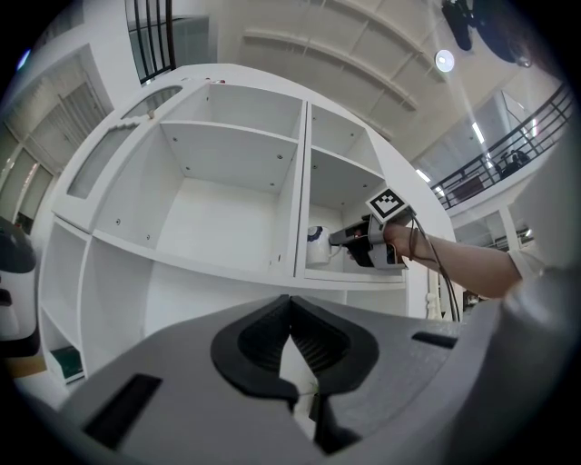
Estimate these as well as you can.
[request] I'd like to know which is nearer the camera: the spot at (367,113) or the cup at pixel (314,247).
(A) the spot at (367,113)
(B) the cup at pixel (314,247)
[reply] B
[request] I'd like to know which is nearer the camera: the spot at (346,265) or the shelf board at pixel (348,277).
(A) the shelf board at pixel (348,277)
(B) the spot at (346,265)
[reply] A
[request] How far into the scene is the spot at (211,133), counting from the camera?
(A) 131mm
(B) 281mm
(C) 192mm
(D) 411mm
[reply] B
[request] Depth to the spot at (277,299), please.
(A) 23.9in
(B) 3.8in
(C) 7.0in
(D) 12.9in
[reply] B
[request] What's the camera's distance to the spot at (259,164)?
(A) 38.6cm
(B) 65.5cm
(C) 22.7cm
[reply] A
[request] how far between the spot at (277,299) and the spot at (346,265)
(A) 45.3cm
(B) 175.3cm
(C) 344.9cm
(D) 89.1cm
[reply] A
